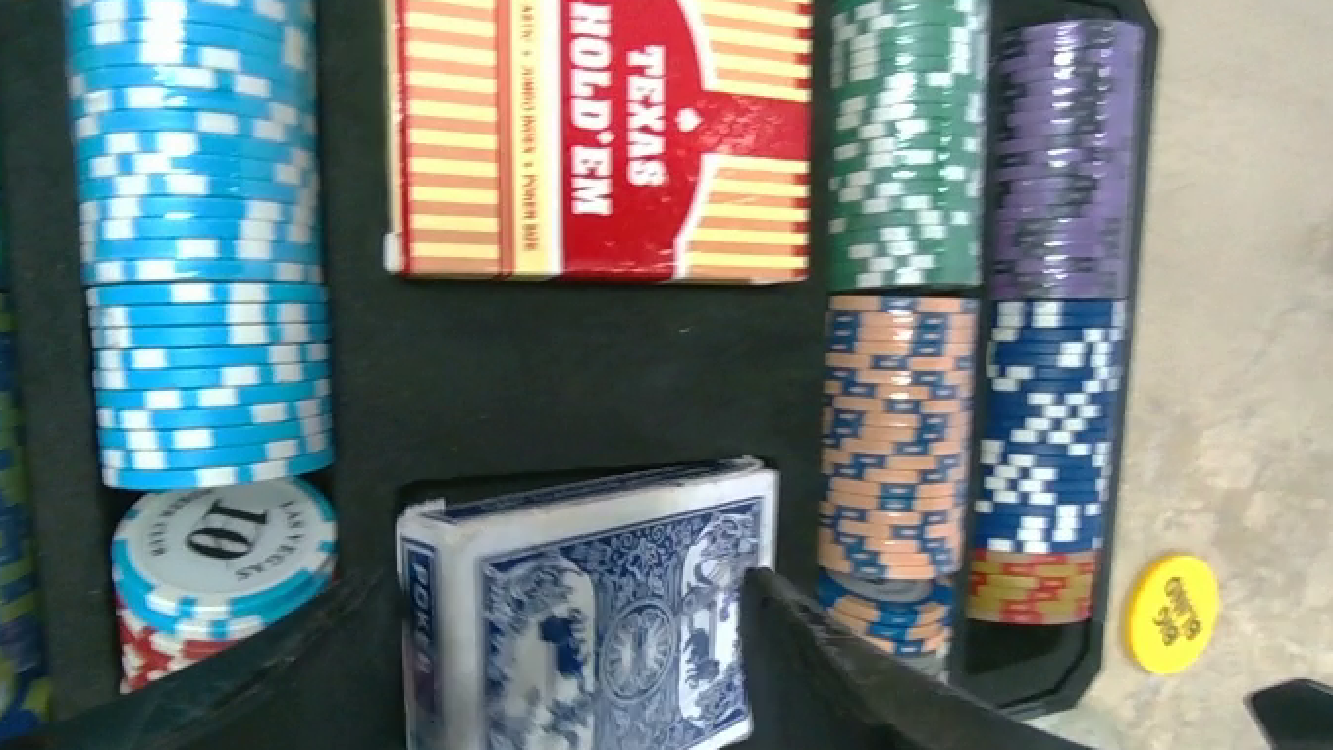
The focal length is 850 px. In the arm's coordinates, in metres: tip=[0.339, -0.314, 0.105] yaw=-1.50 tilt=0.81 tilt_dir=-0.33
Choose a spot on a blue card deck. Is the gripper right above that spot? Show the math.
Blue card deck: at (572, 584)
Spot straight below the gripper: (554, 579)
Gap right in the image ≈ 0.005 m
Gap up in the image ≈ -0.001 m
Image right, in the arm's axes = (cos(yaw), sin(yaw)) = (cos(-1.50), sin(-1.50)) = (0.071, -0.997)
Image up, in the arm's axes = (-sin(yaw), cos(yaw)) = (0.997, 0.071)
Move = gap right × image right + gap up × image up = 0.005 × (0.071, -0.997) + (-0.001) × (0.997, 0.071) = (-0.001, -0.005) m
New position = tip + move = (0.339, -0.314) + (-0.001, -0.005) = (0.338, -0.319) m
Distance to move = √((-0.001)² + (-0.005)²) = 0.005 m
Lined up (within 0.02 m)? 0.005 < 0.02, so yes
